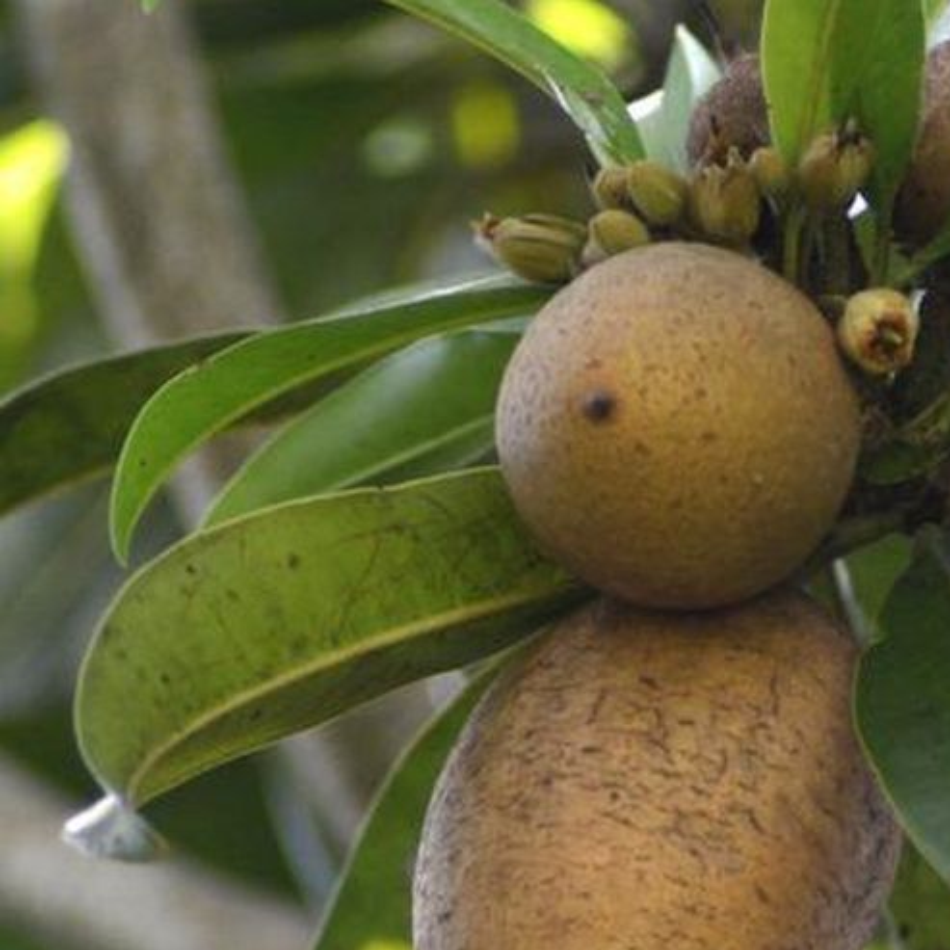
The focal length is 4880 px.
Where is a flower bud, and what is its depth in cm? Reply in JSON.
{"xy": [534, 245], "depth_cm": 74.4}
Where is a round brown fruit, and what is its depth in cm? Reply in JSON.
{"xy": [679, 428], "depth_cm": 68.7}
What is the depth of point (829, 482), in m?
0.70
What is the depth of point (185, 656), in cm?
72.6
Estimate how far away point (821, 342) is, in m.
0.70
